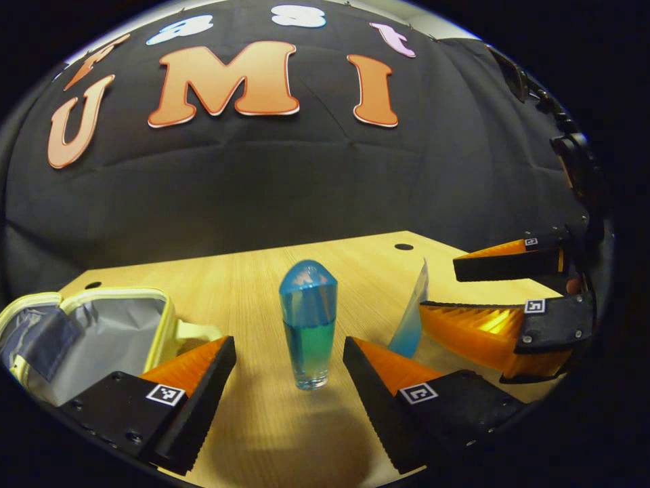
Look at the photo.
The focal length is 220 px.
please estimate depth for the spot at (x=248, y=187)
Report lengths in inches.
19.7in

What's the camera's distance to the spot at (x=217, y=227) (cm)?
51.4cm

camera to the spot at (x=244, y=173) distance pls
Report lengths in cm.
48.0cm

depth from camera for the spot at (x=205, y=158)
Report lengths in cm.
42.6cm

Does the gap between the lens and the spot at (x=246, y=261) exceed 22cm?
yes

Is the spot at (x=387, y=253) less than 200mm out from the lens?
no

